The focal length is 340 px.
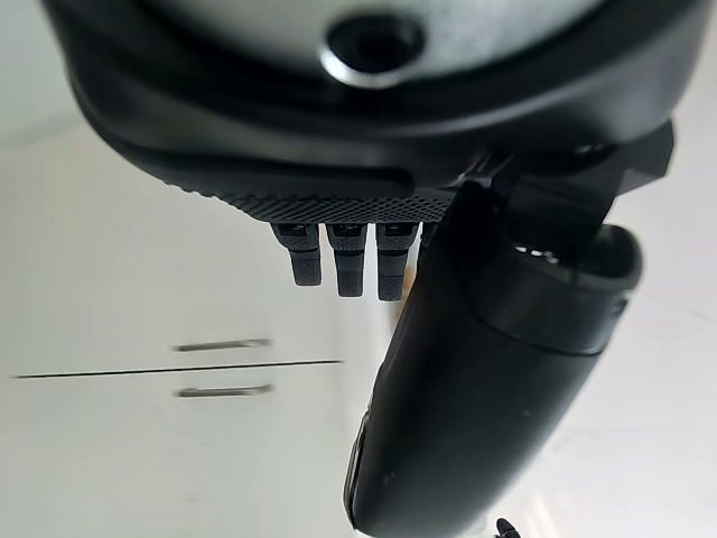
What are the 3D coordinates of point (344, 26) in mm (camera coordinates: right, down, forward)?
(-3, -30, 40)

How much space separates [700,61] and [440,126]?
61.4cm

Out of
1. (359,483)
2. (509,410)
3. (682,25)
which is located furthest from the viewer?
(359,483)

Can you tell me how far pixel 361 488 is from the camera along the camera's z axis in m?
0.09

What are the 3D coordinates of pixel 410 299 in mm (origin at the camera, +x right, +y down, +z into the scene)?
(7, 3, 64)

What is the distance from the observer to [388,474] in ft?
0.25

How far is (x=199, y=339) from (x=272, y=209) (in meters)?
0.40

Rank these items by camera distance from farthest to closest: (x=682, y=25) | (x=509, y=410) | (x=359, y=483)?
(x=359, y=483)
(x=509, y=410)
(x=682, y=25)

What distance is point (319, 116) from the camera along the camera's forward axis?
0.153ft

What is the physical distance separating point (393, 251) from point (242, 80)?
118mm

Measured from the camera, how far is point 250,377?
0.42 meters

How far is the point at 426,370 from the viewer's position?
0.201 ft

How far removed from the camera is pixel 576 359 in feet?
0.18

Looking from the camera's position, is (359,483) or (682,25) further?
(359,483)

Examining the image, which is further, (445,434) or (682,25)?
(445,434)

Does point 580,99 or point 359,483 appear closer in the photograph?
point 580,99

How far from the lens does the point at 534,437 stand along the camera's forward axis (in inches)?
2.49

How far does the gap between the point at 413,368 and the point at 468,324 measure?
14mm

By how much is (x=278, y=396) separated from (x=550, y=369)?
1.326ft

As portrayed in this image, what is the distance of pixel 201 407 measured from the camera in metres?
0.43

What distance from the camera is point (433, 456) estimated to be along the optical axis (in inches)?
2.75

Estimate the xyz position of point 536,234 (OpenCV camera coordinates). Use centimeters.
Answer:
(2.5, -0.7, 5.2)

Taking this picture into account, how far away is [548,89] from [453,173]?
0.055 feet
